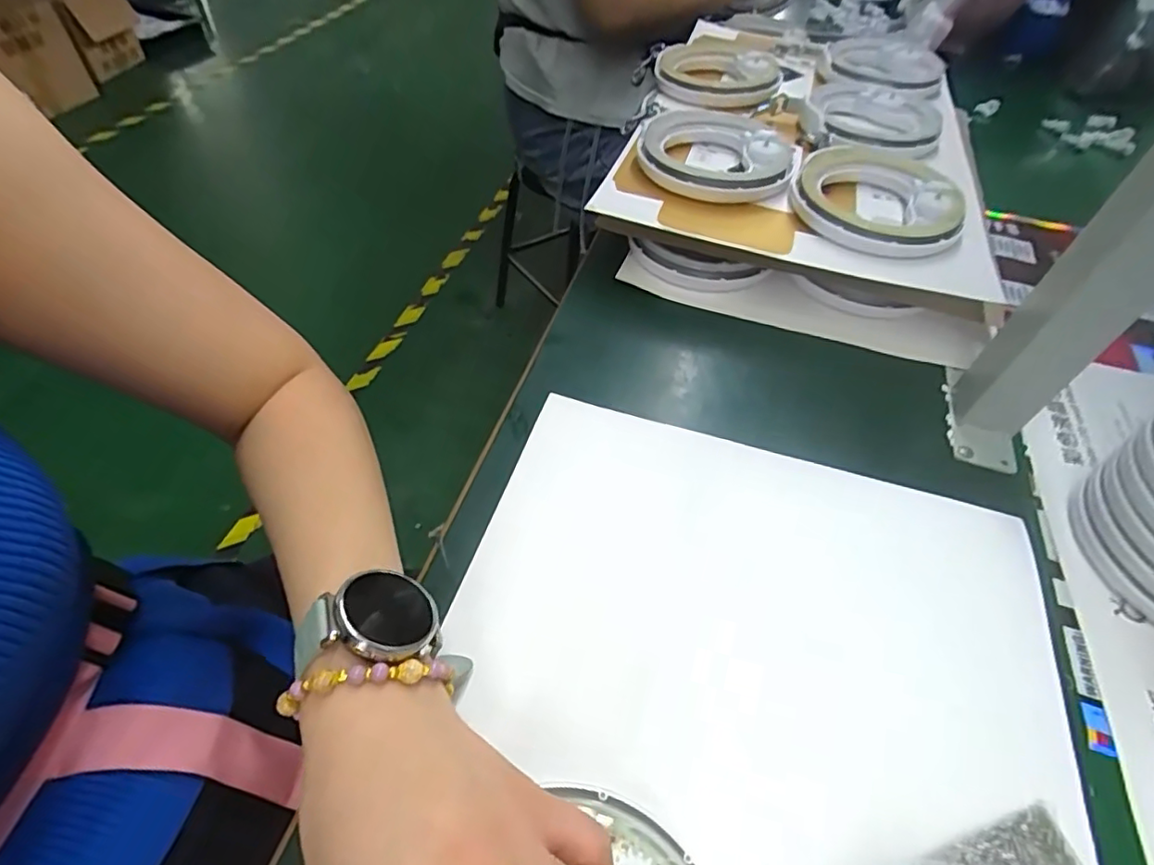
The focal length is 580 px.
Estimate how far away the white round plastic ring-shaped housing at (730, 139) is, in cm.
48.8
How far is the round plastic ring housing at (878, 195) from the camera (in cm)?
45.7
